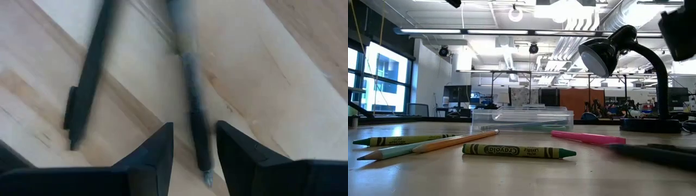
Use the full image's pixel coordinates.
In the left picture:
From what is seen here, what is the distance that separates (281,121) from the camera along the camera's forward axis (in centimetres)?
9.8

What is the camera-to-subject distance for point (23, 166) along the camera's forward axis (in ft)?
0.392

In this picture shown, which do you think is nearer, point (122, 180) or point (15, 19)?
point (122, 180)

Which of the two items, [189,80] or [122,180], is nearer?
[122,180]

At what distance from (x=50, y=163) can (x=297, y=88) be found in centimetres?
15.8

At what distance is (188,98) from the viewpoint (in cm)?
9.7

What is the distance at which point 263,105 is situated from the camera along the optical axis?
0.096 m

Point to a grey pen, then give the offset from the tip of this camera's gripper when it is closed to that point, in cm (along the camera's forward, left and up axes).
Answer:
(193, 103), offset (-1.1, 0.1, 1.6)

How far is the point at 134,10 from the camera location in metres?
0.086

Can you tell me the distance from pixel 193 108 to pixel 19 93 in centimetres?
10.3

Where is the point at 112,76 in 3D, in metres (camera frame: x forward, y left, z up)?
(0.097, 0.035, 0.012)

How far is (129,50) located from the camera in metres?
0.092

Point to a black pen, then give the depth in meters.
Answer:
(89, 82), 0.099 meters

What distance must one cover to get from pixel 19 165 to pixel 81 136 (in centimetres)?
5.3

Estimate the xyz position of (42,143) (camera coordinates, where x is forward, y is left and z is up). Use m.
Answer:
(0.113, 0.086, -0.029)

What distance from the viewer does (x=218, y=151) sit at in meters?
0.096

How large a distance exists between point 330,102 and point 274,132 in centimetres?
3.2

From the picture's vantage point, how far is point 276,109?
0.096 m
